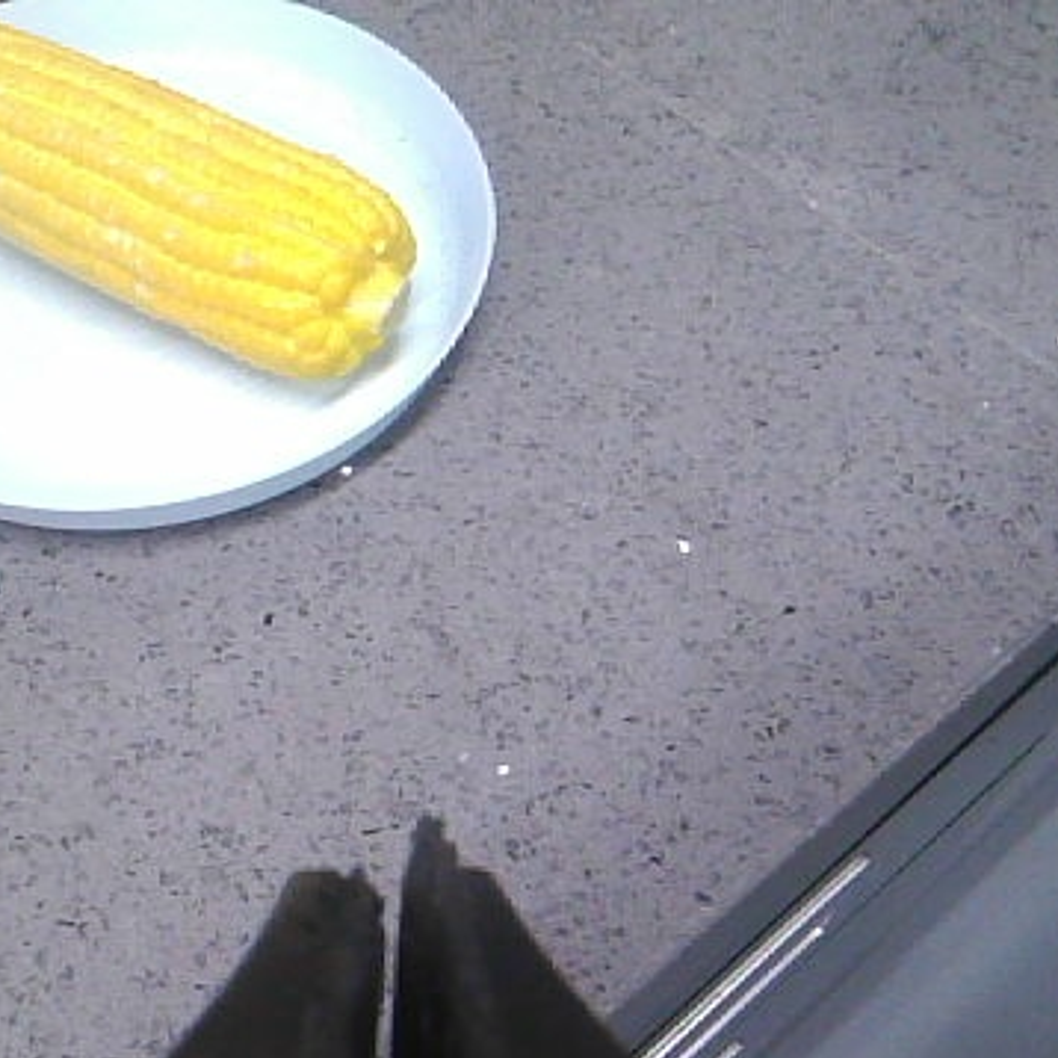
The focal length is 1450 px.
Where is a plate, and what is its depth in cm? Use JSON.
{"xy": [10, 391], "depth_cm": 35.1}
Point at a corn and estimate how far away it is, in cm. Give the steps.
Location: (246, 237)
Opposite edges: (36, 254), (123, 70)
Apparent size = √((123 − 36)² + (254 − 70)²) = 204 px
True size ≈ 4.7 cm
Depth = focal length × true size / apparent size = 1450 × 4.7 / 204 = 33.4 cm
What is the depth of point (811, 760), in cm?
30.3
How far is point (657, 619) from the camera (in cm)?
32.1
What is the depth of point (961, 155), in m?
0.402
